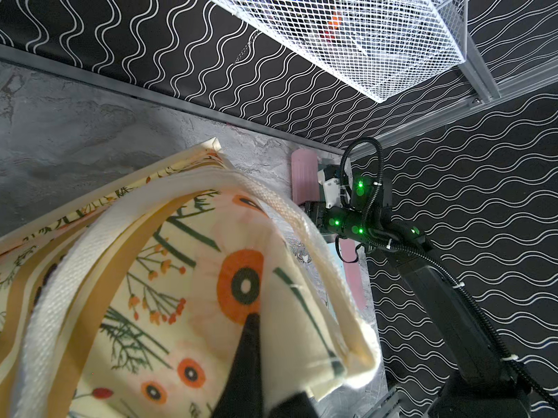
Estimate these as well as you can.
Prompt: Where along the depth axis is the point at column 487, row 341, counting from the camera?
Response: About 36.7cm

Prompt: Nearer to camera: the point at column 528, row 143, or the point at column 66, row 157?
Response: The point at column 66, row 157

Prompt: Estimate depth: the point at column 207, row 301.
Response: About 11.7cm

